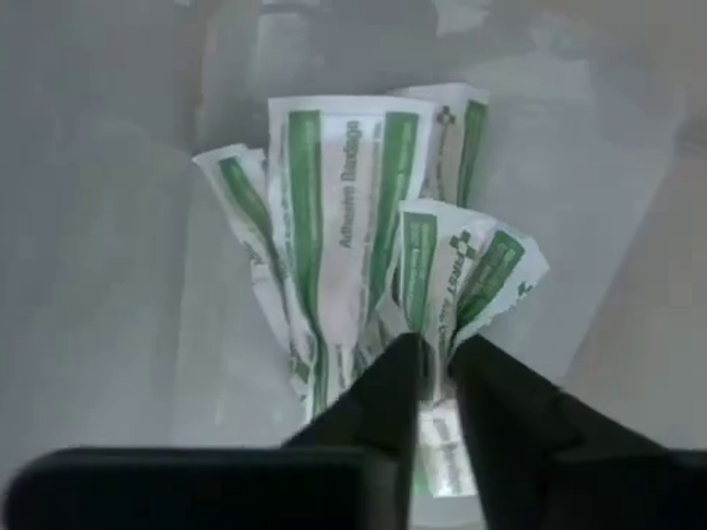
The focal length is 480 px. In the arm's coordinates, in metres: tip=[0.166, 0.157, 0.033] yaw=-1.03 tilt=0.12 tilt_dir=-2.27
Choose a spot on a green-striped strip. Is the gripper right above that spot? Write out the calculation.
Green-striped strip: pixel (498, 262)
Going straight down, the gripper lands at: (418, 280)
Gap right in the picture ≈ 0.014 m
Gap up in the picture ≈ 0.020 m
Picture right, in the arm's axes = (cos(yaw), sin(yaw)) = (cos(-1.03), sin(-1.03)) = (0.515, -0.857)
Picture up, in the arm's axes = (-sin(yaw), cos(yaw)) = (0.857, 0.515)
Move = gap right × picture right + gap up × picture up = 0.014 × (0.515, -0.857) + 0.020 × (0.857, 0.515) = (0.024, -0.002) m
Goal = tip + move = (0.166, 0.157) + (0.024, -0.002) = (0.190, 0.155) m
Distance to move = √(0.024² + (-0.002)²) = 0.024 m
Lined up (within 0.02 m)? 0.024 ≥ 0.02, so no
